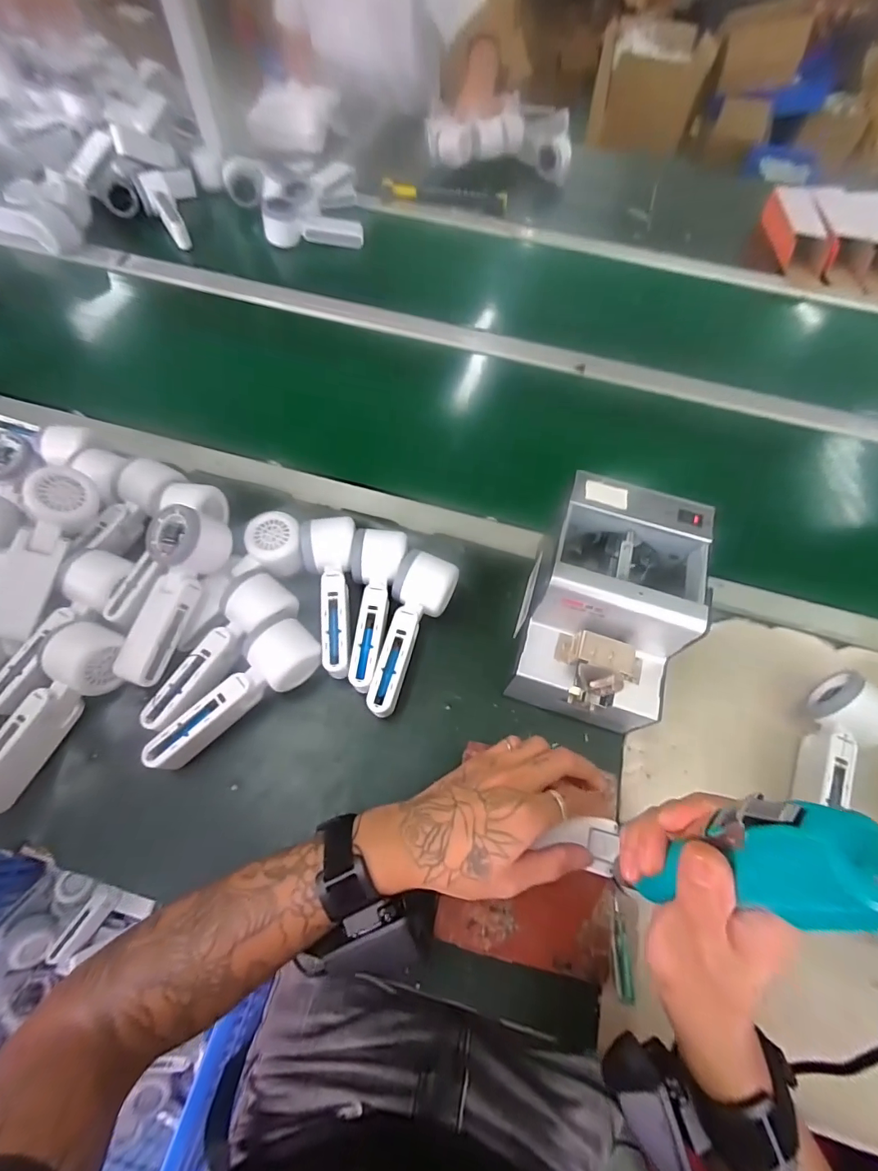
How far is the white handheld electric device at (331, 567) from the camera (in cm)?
46.6
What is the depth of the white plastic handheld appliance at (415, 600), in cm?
45.4
